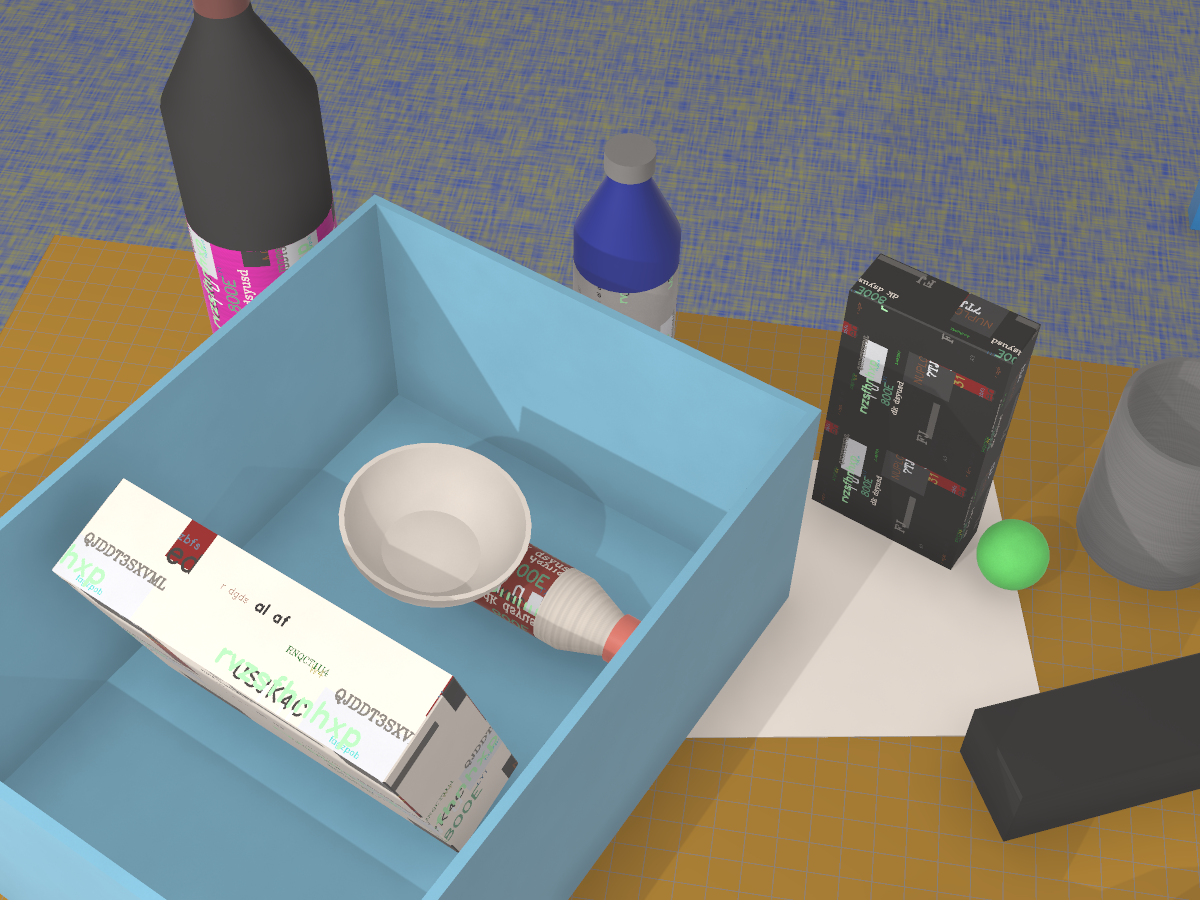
Seen from the camera, the ball @ [1012, 554] lies at a depth of 0.972 m.
Between the bowl @ [434, 524] and the box @ [292, 663], the nearer to the camera turns out to be the box.
The distance between the lens and the spot at pixel [668, 123] is 2.507 m.
From the viewpoint of this photo, the spot at pixel [388, 448] is 1.063 m away.
The distance between the lens and the spot at pixel [1019, 448] is 1.076 m.
Of the spot at pixel [44, 355] and the spot at pixel [490, 486], the more distant from the viewpoint is the spot at pixel [44, 355].
Along the camera's viewing axis, the spot at pixel [764, 549] is 0.894 m out.
